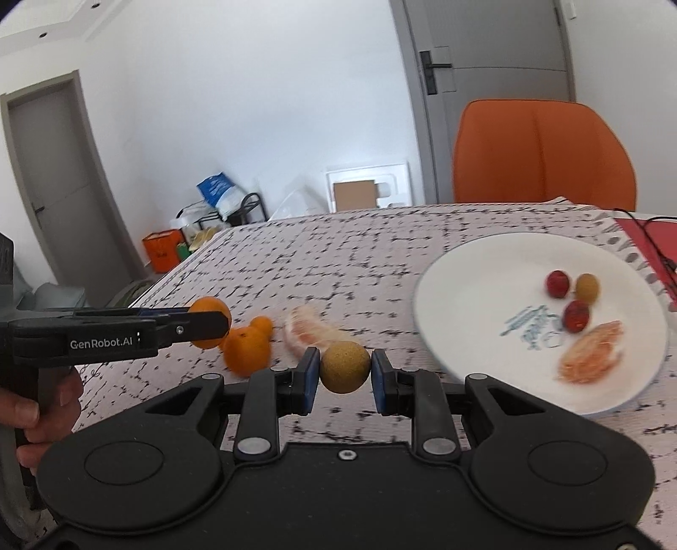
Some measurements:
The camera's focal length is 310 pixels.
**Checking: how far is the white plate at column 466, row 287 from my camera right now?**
261 millimetres

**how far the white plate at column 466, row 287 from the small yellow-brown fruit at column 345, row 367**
180 millimetres

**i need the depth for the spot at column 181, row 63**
1512 millimetres

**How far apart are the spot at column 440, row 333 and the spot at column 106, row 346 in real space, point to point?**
202 millimetres

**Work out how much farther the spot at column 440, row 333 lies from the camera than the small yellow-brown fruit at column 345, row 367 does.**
95 millimetres

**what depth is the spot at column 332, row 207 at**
1790 millimetres

